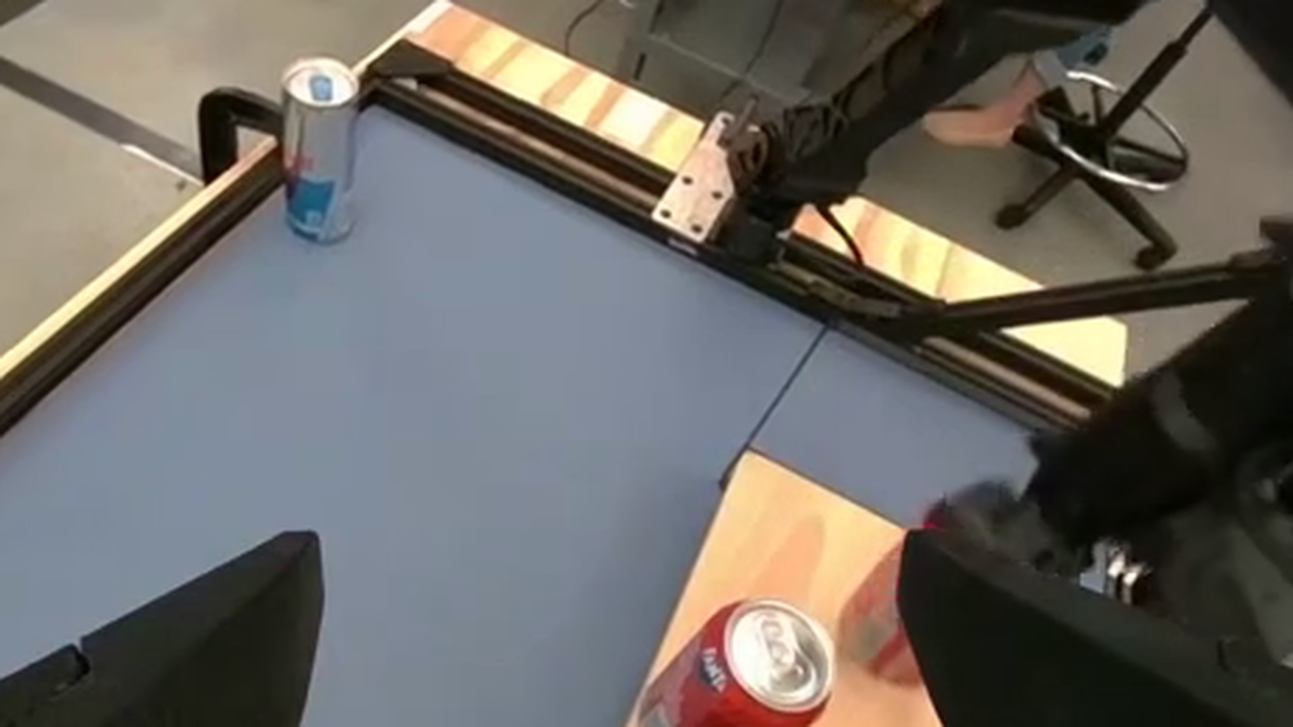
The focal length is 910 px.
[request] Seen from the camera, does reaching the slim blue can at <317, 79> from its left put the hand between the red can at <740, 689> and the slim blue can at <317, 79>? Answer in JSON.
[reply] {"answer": "no"}
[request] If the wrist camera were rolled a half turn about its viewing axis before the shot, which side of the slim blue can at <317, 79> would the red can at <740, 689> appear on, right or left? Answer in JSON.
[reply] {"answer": "left"}
